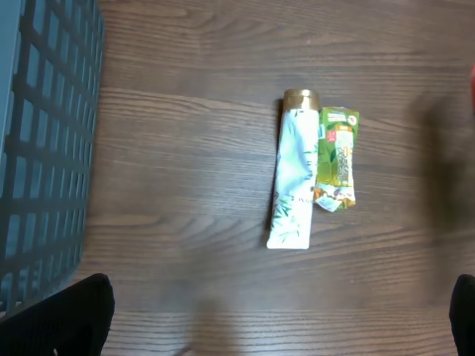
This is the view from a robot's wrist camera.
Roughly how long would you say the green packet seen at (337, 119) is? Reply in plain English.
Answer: I'd guess 0.139 m.
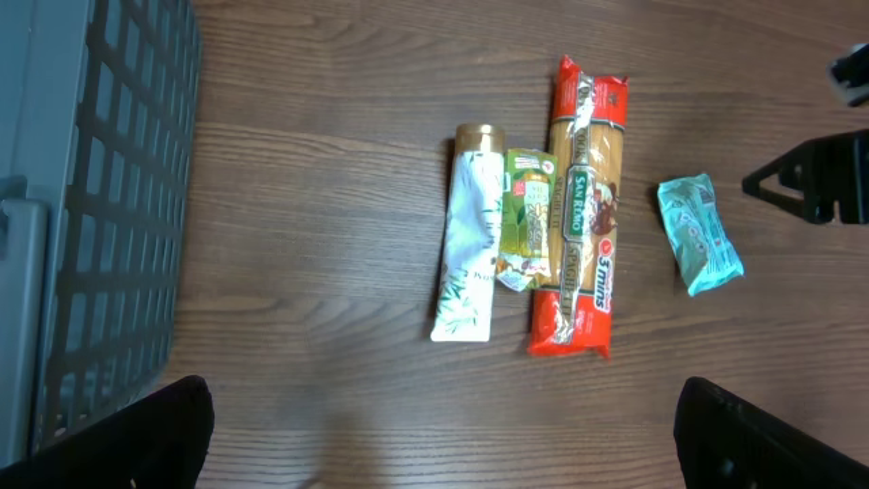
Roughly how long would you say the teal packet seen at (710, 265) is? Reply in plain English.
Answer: I'd guess 0.124 m.
